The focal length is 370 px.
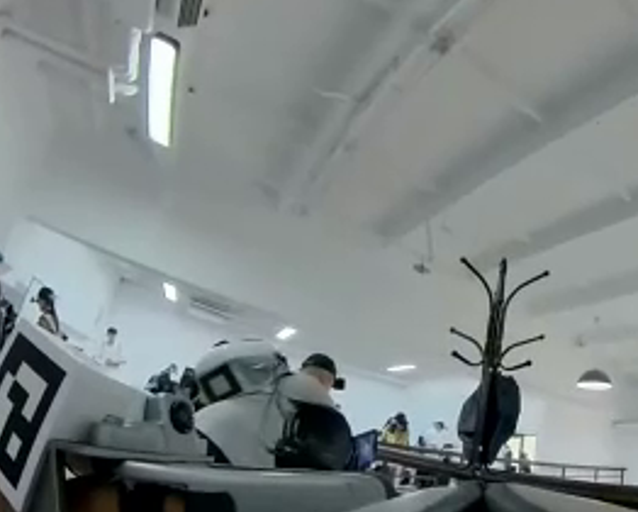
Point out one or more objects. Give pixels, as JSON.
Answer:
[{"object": "coat rack", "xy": [495, 366]}]

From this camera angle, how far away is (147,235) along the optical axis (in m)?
6.208

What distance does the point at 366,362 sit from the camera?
590.2 cm

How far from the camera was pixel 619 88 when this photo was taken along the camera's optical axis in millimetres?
2313

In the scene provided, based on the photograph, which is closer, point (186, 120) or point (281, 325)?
point (186, 120)

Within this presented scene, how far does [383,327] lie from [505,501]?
5.965 meters

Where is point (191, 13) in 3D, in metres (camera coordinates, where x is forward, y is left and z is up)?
(2.621, 1.038, 1.716)

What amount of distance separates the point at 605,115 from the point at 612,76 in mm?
397

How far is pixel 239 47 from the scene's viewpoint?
11.754 feet

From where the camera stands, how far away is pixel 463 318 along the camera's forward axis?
18.698ft

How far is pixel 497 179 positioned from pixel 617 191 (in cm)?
140.5

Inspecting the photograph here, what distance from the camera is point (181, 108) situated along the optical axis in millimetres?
4531

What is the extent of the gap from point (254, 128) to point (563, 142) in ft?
11.252

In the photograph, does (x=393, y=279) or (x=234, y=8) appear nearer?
(x=234, y=8)

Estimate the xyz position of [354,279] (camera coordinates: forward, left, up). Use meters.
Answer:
(5.910, -0.539, -0.361)

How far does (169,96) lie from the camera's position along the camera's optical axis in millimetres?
3473

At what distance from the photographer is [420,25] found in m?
2.752

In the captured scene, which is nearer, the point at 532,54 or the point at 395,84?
the point at 532,54
